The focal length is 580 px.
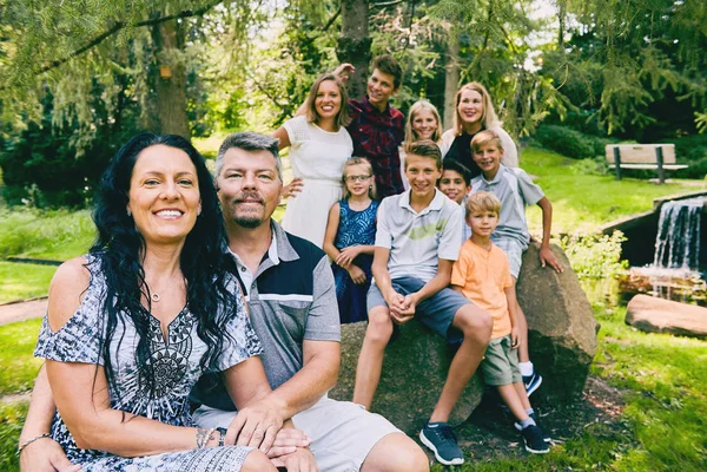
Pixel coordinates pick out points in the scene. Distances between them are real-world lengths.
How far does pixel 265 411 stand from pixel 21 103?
3.23m

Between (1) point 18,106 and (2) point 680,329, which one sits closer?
(1) point 18,106

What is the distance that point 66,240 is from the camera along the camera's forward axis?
11594 millimetres

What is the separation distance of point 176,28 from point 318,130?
5.86 m

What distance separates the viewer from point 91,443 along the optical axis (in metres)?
1.85

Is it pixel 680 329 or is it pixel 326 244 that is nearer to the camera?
pixel 326 244

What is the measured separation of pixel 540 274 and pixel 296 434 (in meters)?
2.83

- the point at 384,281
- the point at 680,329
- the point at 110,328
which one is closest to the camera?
the point at 110,328

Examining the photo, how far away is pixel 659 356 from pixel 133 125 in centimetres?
1337

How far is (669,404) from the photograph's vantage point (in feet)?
14.3

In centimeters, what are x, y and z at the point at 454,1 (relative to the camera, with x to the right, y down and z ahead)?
(53, -124, 309)

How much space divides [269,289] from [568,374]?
2694 millimetres

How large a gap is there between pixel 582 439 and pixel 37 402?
3179mm

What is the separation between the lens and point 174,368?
6.61ft

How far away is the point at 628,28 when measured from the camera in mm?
3258

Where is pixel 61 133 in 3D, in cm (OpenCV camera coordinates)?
(-725, -253, 1453)

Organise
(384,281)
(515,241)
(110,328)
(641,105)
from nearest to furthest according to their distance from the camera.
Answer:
(110,328), (384,281), (515,241), (641,105)

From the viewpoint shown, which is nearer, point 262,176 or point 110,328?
point 110,328

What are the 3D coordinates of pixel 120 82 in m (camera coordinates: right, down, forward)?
(-5.53, -3.66, 13.89)

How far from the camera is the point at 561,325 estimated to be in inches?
163

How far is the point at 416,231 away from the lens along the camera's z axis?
12.1ft

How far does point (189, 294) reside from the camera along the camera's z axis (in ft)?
6.84

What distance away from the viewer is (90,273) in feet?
6.32
